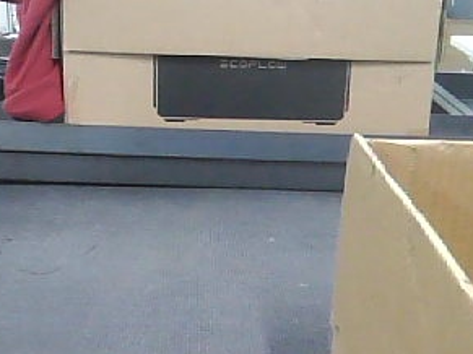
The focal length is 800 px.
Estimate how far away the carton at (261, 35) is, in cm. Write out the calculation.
Real span ≈ 45.2 cm
Edges: (63, 29), (438, 42)
Apparent span = sqrt((438 - 63)^2 + (42 - 29)^2) = 375 px
Distance from the camera = focal length * real span / apparent span = 800 * 45.2 / 375 = 96.4 cm
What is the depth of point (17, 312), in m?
0.710
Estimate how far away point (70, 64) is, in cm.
96.2
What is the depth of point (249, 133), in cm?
98.9
